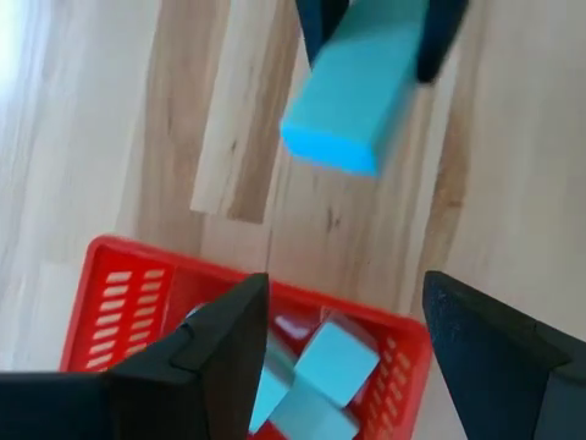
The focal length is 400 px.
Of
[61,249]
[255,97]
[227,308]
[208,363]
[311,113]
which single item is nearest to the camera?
[208,363]

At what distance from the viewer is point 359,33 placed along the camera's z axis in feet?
0.362

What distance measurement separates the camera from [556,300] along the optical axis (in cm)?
19.1

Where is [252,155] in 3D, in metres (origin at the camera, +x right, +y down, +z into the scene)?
(-0.023, -0.036, 0.225)

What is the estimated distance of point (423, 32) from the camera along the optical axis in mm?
106

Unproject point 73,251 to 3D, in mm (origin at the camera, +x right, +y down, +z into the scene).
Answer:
(-132, 19, 245)

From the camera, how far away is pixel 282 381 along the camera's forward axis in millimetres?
185

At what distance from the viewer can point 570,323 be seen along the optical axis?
0.190 metres

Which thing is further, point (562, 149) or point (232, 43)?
point (232, 43)

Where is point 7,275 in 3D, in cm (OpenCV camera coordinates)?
(-17.7, 3.5, 25.4)

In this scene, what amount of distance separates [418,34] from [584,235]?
0.498 feet

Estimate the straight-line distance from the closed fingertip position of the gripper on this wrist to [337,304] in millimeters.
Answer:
49

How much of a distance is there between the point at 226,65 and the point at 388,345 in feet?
0.581

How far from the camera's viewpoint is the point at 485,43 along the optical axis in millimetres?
202

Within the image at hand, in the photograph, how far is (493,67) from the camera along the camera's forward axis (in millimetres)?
201

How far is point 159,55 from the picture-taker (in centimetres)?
23.8

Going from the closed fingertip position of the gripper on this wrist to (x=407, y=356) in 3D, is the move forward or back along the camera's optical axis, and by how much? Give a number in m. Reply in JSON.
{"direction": "forward", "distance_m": 0.055}

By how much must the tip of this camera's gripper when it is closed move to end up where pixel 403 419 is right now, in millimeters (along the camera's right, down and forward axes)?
(27, 59, 44)

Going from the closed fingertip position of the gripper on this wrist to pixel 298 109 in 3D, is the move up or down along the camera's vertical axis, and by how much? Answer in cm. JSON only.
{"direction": "up", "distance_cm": 5.0}

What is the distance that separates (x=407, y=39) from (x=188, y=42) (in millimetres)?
167

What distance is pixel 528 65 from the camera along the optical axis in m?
0.197

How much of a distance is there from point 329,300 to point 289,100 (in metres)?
0.119

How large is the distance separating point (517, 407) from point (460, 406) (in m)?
0.022

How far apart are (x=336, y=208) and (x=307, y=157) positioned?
104 millimetres

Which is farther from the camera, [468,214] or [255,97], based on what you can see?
[255,97]

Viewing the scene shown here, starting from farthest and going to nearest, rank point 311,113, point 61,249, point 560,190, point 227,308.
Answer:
point 61,249, point 560,190, point 311,113, point 227,308

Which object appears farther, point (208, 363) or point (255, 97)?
point (255, 97)
